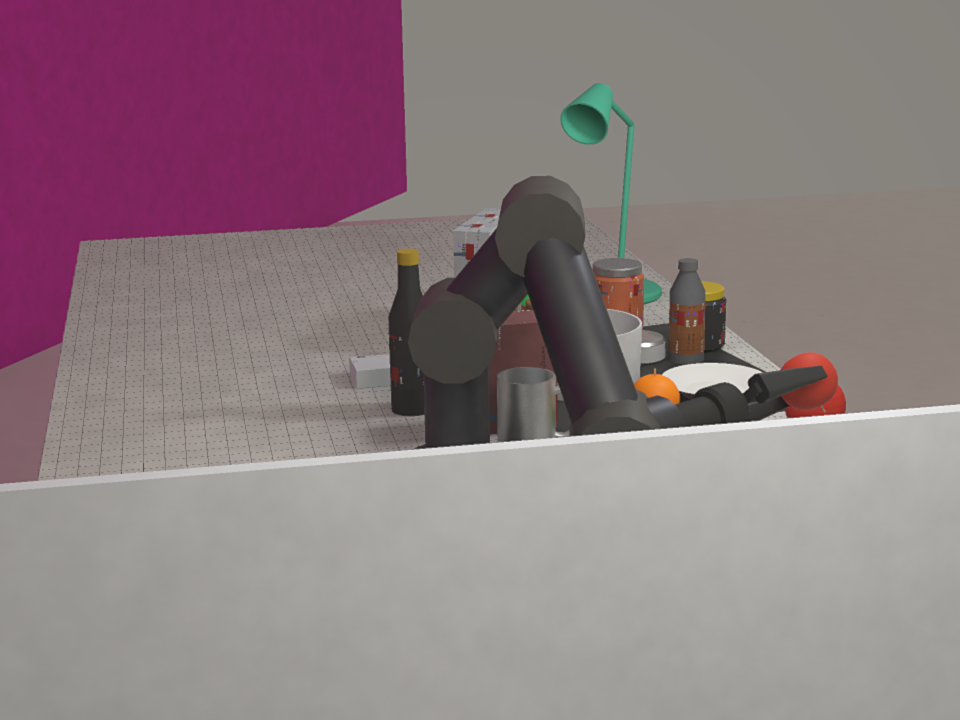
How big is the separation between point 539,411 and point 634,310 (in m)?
0.578

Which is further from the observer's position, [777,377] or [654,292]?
[654,292]

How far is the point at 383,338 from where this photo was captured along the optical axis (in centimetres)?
265.5

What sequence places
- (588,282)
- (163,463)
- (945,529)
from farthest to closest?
1. (163,463)
2. (588,282)
3. (945,529)

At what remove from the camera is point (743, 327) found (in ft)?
17.013

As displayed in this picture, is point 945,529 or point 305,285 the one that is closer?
point 945,529

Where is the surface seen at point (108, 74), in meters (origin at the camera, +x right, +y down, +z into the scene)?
(-1.203, -0.924, 5.243)

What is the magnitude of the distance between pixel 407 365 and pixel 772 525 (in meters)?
0.747

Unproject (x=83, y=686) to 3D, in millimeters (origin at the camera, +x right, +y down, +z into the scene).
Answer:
(-378, 311, 1545)

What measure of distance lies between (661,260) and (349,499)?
15.214 feet

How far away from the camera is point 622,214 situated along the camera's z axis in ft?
9.415

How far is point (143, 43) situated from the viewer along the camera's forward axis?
5408mm

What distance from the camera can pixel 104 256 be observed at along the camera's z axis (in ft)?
10.691

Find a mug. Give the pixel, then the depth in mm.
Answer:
[526,404], 2058 mm

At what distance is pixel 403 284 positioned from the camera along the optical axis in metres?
2.236

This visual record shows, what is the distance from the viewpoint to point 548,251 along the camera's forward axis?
186.4 cm

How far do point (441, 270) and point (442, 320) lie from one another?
119.8cm

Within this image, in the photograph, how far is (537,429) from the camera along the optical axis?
81.52 inches
